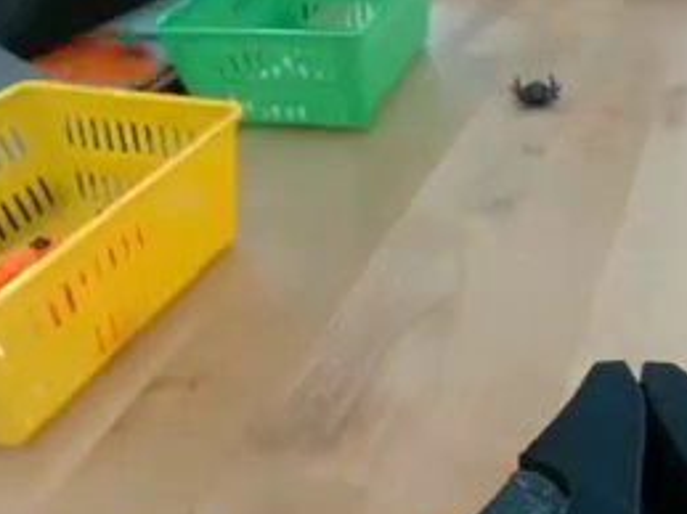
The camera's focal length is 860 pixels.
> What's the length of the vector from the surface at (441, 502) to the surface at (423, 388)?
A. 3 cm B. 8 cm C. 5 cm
C. 5 cm
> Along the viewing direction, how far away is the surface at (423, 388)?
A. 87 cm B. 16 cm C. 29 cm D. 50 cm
C. 29 cm
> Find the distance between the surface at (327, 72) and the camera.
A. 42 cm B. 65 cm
A. 42 cm
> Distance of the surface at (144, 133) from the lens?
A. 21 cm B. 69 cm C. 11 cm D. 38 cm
D. 38 cm
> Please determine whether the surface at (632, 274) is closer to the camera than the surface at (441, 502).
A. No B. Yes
A. No
